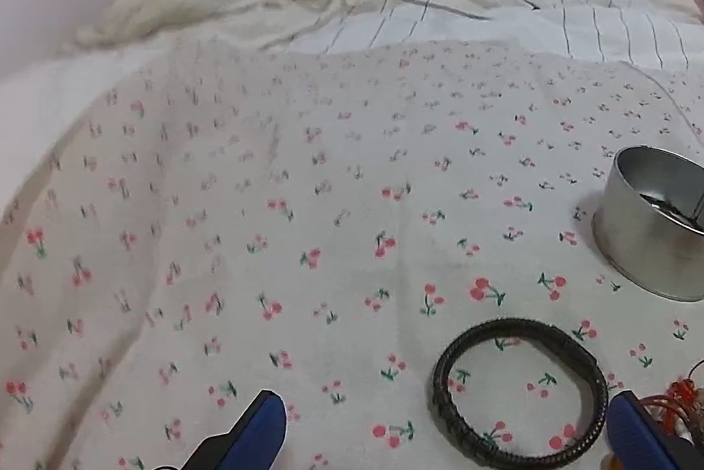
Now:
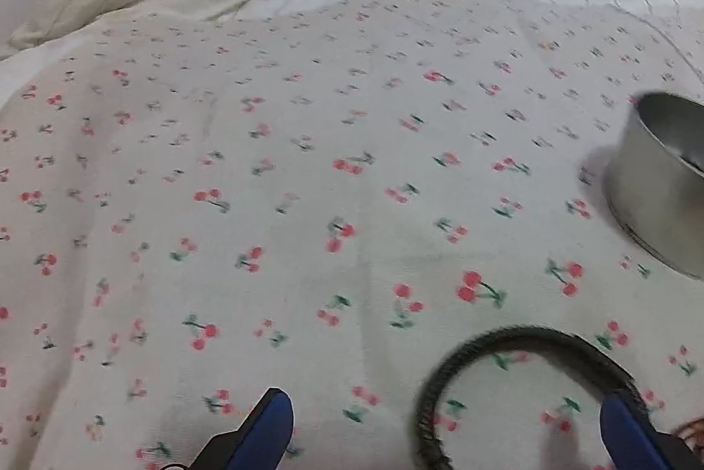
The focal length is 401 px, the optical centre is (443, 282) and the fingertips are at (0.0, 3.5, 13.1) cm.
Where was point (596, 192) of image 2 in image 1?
[585, 226]
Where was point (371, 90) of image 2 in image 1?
[409, 132]
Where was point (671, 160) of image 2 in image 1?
[638, 201]
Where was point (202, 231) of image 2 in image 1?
[271, 232]
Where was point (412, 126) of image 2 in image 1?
[443, 166]
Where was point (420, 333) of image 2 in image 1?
[440, 319]
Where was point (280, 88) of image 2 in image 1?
[333, 123]
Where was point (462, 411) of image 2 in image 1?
[467, 377]
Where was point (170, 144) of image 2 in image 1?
[237, 158]
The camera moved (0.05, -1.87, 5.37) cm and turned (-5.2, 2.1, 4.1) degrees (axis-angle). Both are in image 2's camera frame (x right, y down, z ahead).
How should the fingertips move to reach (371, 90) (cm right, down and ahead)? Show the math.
In image 1: (409, 132)
Lens distortion: too large to triangulate
Estimated depth ≈ 22.8 cm
Right of the camera ≈ -4.5 cm
Down from the camera ≈ -12.0 cm
Offset = (right, down, depth) - fingertips = (-4.5, -12.0, 22.8) - (0.0, 3.5, 13.1) = (-4.5, -15.5, 9.7) cm
Between the fingers? no
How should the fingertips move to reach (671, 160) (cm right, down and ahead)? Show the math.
In image 1: (638, 201)
Lens distortion: too large to triangulate
Estimated depth ≈ 14.0 cm
Right of the camera ≈ 9.4 cm
Down from the camera ≈ -5.0 cm
Offset = (right, down, depth) - fingertips = (9.4, -5.0, 14.0) - (0.0, 3.5, 13.1) = (9.4, -8.5, 0.9) cm
Between the fingers? no
